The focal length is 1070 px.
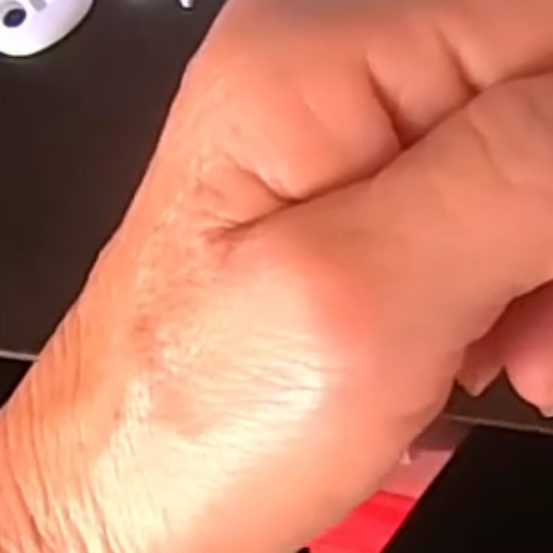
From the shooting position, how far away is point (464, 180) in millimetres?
118

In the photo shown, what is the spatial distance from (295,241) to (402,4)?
3.3 cm

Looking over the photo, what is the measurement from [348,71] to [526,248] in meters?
0.030

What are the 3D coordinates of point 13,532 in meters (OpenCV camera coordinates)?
(-0.036, 0.035, 0.146)

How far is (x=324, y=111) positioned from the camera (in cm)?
12.6

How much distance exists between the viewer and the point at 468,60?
0.431 feet

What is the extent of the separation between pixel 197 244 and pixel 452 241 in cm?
3.0

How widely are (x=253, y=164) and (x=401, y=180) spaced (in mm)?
18

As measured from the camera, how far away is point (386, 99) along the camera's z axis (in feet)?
0.423

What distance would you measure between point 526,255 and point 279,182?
0.030 m

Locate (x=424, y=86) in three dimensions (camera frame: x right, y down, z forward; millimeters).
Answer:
(18, -23, 130)

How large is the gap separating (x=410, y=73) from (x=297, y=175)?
1.9 centimetres

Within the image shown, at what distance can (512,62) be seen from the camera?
0.438ft

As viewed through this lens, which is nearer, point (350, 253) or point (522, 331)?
point (350, 253)

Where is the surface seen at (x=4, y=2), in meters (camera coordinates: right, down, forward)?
(-0.050, -0.051, 0.194)

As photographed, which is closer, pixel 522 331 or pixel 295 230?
pixel 295 230

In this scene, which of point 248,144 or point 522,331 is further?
point 522,331

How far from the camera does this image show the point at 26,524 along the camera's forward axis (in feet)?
0.477

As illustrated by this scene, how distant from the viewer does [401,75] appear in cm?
12.9

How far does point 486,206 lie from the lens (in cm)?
11.7

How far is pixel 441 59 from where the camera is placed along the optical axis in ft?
0.426
